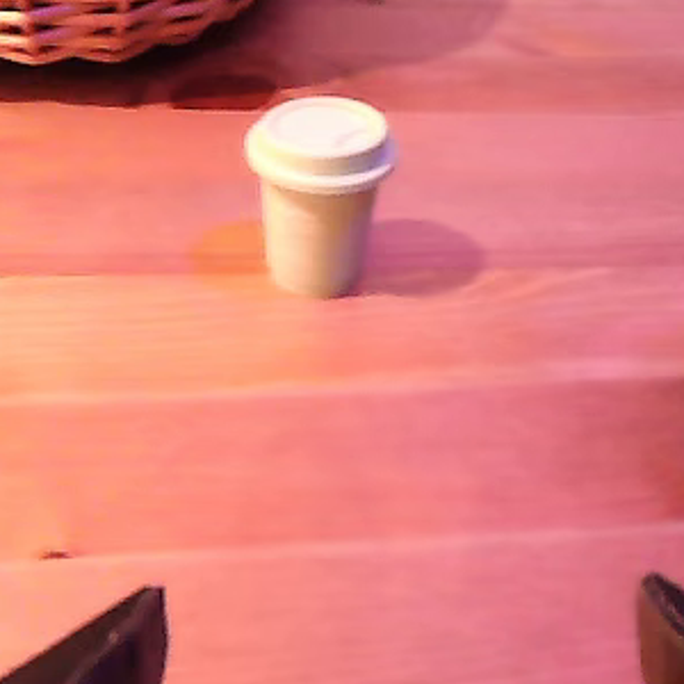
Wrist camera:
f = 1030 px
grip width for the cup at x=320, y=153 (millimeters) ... 29
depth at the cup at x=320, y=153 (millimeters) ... 240
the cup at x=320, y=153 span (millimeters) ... 49
